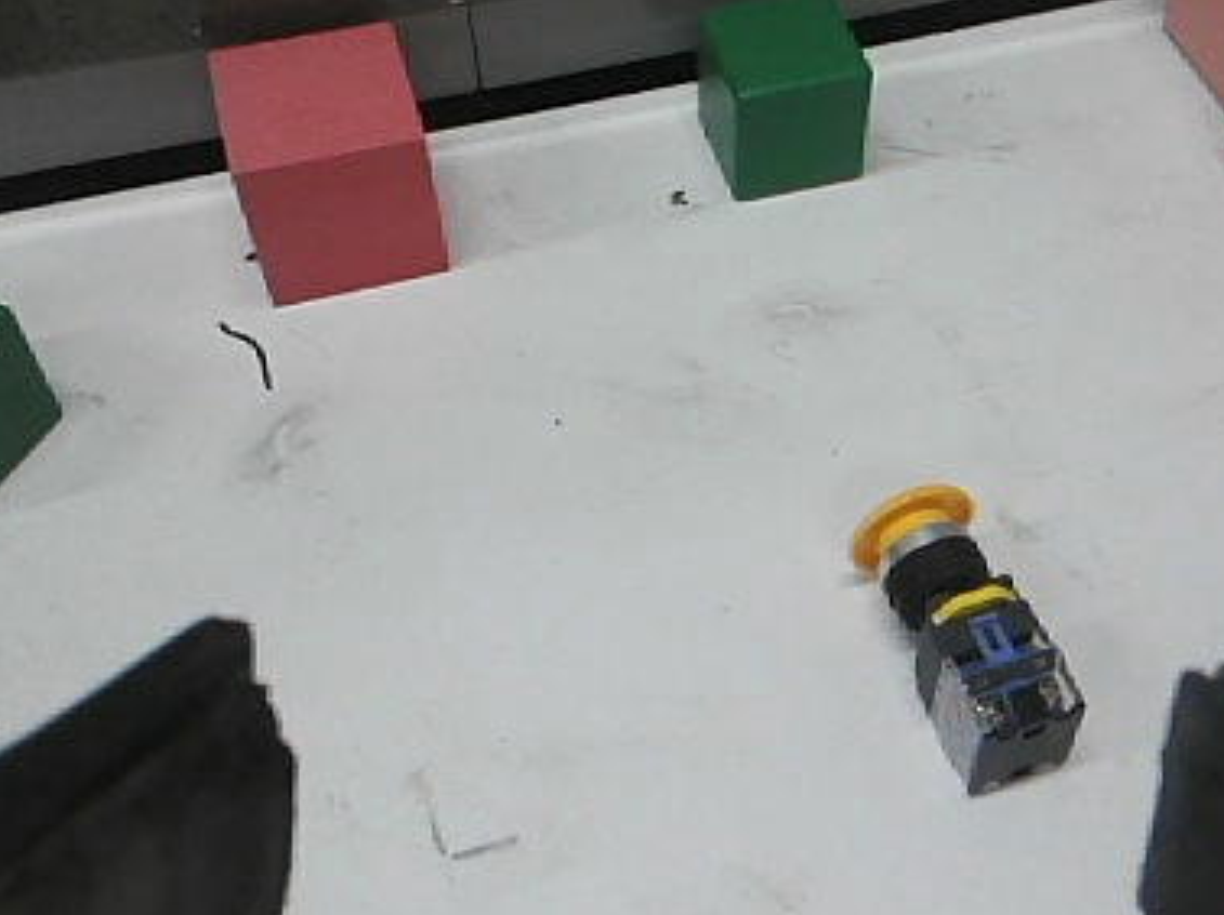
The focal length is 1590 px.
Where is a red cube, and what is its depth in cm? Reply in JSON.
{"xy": [329, 157], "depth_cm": 48.0}
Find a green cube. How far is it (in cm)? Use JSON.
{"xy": [780, 95], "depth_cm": 52.4}
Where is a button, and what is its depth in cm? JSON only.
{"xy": [969, 634], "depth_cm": 40.6}
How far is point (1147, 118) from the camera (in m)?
0.585
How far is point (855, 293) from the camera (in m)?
0.529
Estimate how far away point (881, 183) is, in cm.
56.3
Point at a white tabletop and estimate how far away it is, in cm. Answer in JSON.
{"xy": [624, 465], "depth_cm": 48.1}
